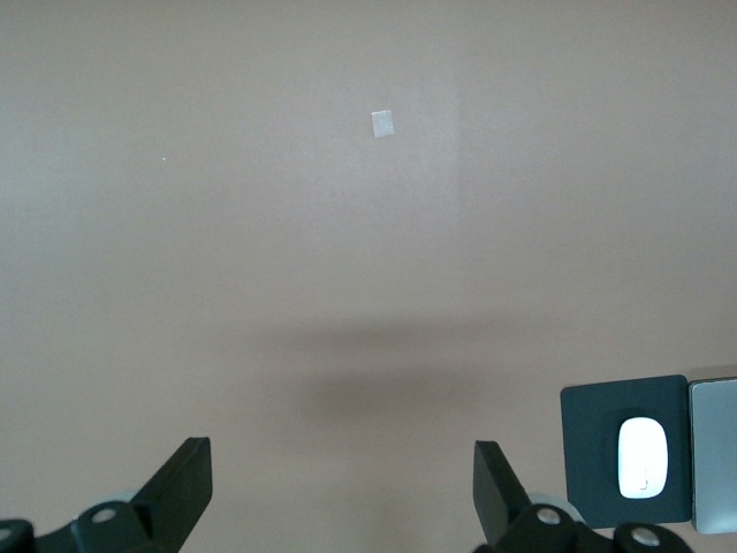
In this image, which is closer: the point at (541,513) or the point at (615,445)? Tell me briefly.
Pretty sure it's the point at (541,513).

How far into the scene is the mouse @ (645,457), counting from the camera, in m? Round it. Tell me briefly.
Maybe 0.57 m.

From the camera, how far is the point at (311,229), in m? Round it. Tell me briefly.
It's roughly 0.56 m from the lens.

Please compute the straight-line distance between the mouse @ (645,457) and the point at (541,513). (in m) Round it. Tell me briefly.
Close to 0.59 m.

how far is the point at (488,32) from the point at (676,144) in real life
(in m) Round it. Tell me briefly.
Straight line: 0.26 m.

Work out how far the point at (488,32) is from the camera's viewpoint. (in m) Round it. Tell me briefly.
Around 0.52 m.

